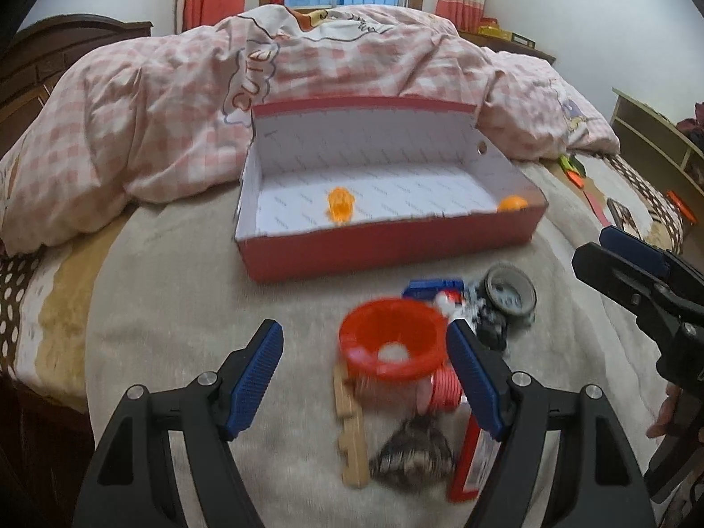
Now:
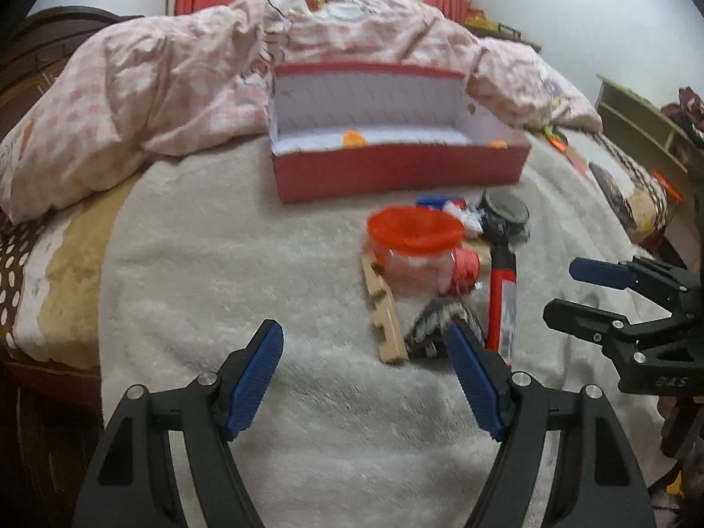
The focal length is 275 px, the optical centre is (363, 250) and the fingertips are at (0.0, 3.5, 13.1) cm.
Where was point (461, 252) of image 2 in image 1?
[442, 375]
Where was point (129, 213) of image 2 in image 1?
[107, 278]
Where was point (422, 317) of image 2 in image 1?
[389, 447]
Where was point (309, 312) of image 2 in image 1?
[276, 421]
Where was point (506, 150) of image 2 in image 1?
[518, 212]
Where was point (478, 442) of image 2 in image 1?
out of view
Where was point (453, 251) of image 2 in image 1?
[434, 375]
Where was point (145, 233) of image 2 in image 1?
[122, 305]
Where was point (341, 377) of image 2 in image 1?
[302, 497]
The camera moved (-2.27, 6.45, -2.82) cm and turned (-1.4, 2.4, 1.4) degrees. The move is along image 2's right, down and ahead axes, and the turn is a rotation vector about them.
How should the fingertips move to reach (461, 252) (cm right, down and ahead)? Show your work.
In image 1: (442, 375)
Lens distortion: too large to triangulate
Depth ≈ 16.8 cm
Right of the camera ≈ 6.3 cm
Down from the camera ≈ 0.2 cm
From the fingertips = (right, down, depth) − fingertips = (6.3, 0.2, 16.8) − (0.0, 3.5, 13.1) = (6.3, -3.3, 3.7) cm
Between the fingers? no
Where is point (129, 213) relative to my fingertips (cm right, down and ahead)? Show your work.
In image 1: (107, 278)
Lens distortion: too large to triangulate
Depth ≈ 19.2 cm
Right of the camera ≈ -22.6 cm
Down from the camera ≈ -3.6 cm
From the fingertips = (right, down, depth) − fingertips = (-22.6, -3.6, 19.2) − (0.0, 3.5, 13.1) = (-22.6, -7.1, 6.1) cm
Between the fingers? no
